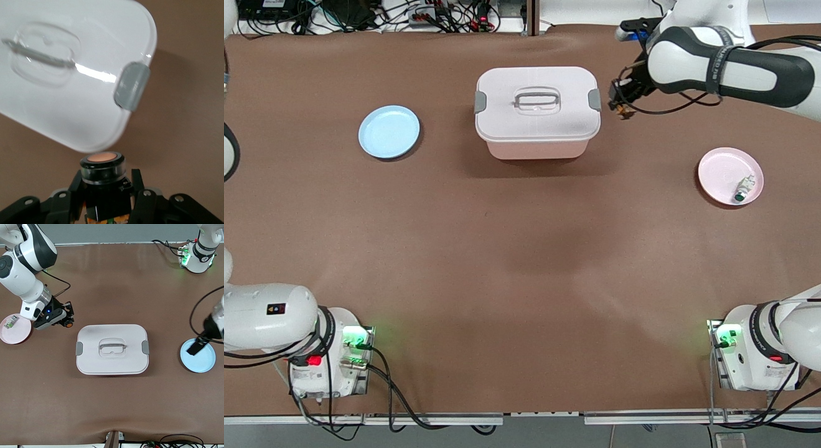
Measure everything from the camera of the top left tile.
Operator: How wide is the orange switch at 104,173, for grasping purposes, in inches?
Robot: ~1.3 inches
